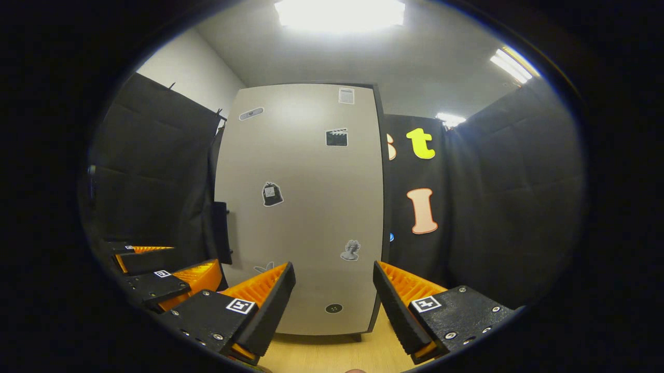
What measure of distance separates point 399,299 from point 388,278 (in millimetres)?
33

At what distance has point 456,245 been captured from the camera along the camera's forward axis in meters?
0.74

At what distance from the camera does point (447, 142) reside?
3.250ft

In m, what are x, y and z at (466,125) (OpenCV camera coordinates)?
(0.944, -0.520, 0.798)

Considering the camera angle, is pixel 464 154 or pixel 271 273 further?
pixel 464 154

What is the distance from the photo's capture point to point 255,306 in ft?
0.21

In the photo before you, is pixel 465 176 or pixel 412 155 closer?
pixel 465 176

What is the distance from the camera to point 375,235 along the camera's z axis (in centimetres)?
30.8

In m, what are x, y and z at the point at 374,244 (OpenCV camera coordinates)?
(0.083, 0.122, 0.305)

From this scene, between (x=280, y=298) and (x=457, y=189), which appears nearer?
(x=280, y=298)

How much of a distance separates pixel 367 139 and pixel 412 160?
32.12 inches

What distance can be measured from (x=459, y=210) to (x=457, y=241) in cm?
21.3

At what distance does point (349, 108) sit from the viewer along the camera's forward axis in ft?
1.07

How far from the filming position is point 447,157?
38.04 inches

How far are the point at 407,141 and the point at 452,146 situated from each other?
356 millimetres

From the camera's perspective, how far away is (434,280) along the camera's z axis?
0.73 meters

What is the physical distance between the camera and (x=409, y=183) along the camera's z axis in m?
0.94
